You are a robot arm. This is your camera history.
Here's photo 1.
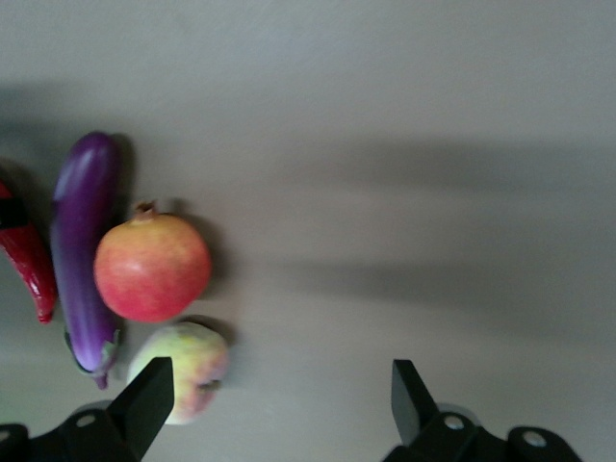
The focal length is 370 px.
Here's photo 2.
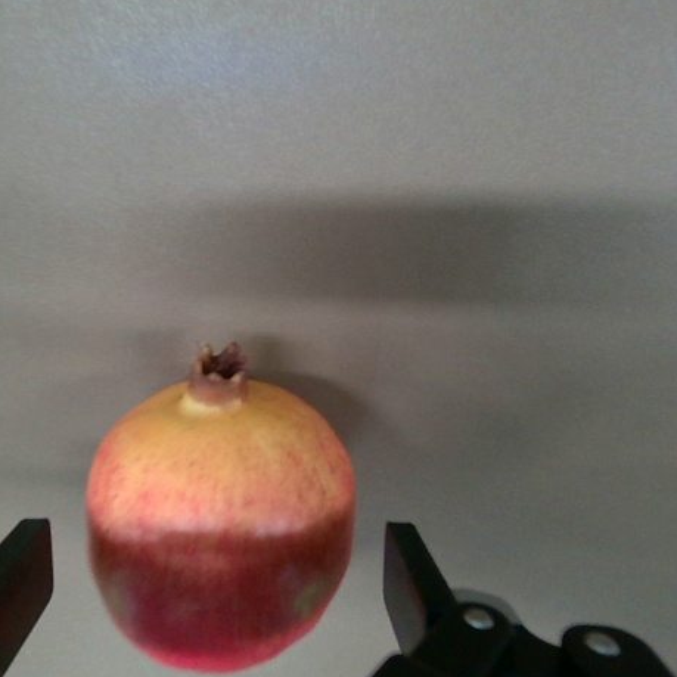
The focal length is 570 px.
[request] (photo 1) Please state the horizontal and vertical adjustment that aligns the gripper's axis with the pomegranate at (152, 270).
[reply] 90 millimeters left / 26 millimeters up.
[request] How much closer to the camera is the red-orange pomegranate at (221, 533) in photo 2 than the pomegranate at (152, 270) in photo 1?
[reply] 113 millimeters.
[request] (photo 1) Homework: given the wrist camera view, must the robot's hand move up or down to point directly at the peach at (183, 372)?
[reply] Down.
